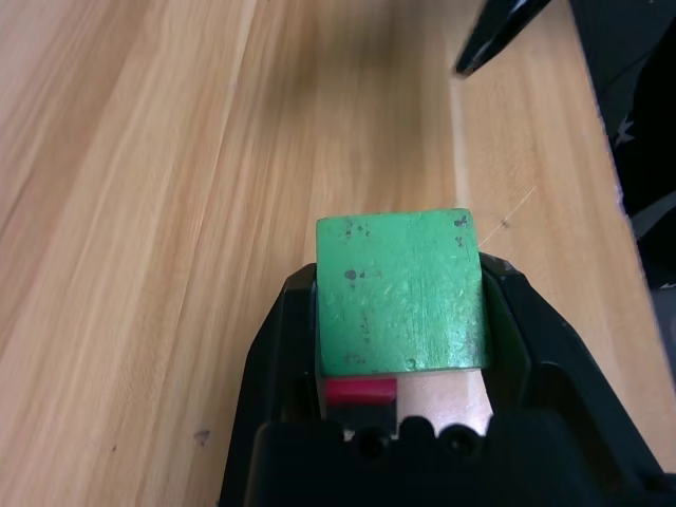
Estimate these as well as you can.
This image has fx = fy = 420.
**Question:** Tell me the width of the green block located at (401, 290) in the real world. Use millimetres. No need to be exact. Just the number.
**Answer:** 40

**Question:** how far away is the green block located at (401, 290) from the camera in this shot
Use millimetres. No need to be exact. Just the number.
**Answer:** 101

